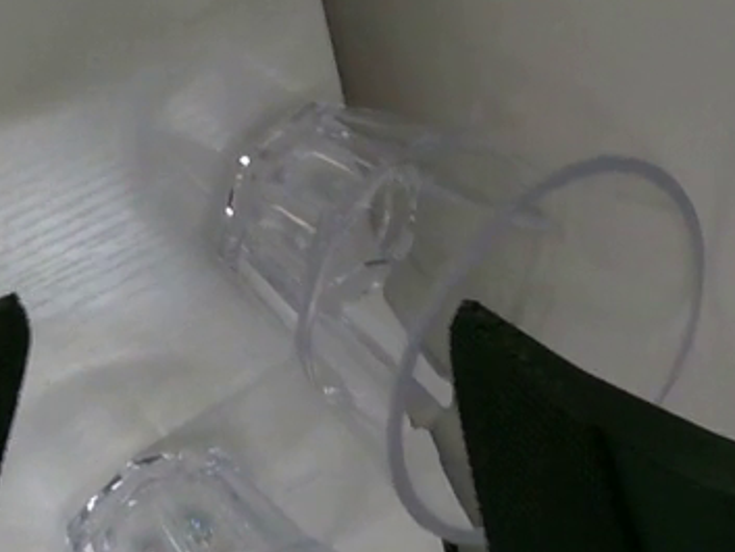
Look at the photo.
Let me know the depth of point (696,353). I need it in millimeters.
It's 198 millimeters away.
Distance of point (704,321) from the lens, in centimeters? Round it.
It's about 19 centimeters away.
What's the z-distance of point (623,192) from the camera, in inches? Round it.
The depth is 7 inches.
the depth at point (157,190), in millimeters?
I'd say 198 millimeters.
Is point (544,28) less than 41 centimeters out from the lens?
Yes
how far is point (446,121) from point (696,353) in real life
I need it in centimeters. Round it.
Around 8 centimeters.
